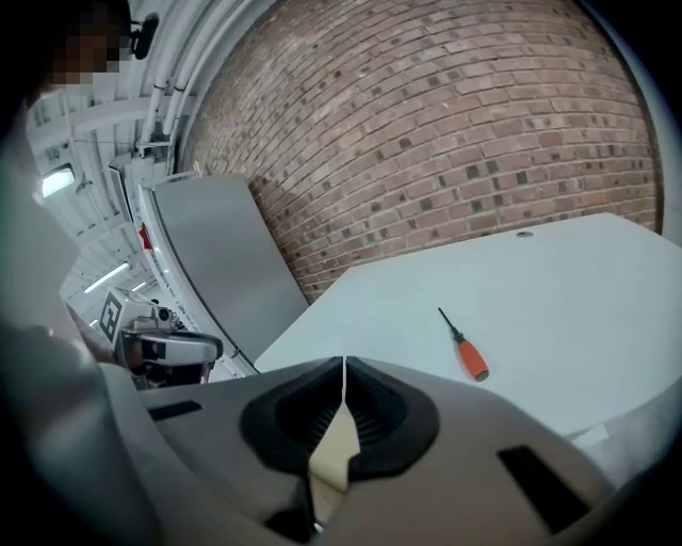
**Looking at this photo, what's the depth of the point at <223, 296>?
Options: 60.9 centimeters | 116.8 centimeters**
60.9 centimeters

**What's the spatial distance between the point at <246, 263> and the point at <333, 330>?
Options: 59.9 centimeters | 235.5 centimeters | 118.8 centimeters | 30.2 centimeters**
59.9 centimeters

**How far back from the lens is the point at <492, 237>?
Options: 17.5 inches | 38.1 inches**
17.5 inches

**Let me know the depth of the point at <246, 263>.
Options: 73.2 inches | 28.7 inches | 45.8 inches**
28.7 inches

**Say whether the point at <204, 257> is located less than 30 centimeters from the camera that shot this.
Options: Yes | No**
No

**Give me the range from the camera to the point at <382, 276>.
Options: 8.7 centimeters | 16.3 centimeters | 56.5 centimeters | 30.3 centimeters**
56.5 centimeters

